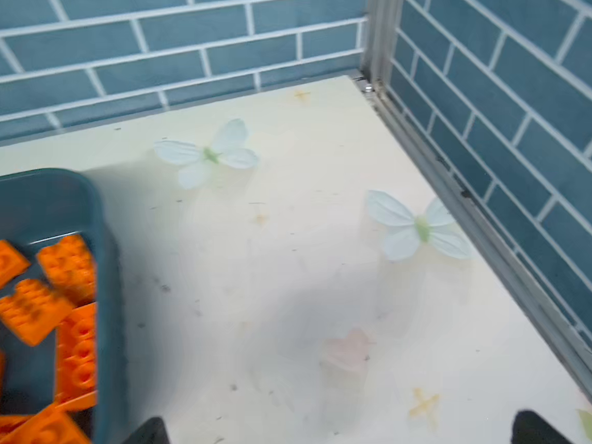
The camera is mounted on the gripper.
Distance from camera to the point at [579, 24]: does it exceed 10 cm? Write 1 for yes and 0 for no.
1
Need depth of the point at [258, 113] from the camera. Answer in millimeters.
The point at [258, 113] appears at a camera distance of 446 mm.
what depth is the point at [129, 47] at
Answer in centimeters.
In this image, the depth of the point at [129, 47] is roughly 42.5 cm.
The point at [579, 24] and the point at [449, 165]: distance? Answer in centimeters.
Taking depth into account, the point at [579, 24] and the point at [449, 165] are 21.2 cm apart.
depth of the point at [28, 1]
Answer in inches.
The point at [28, 1] lies at roughly 14.6 in from the camera.
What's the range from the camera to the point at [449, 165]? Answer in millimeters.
The point at [449, 165] appears at a camera distance of 442 mm.
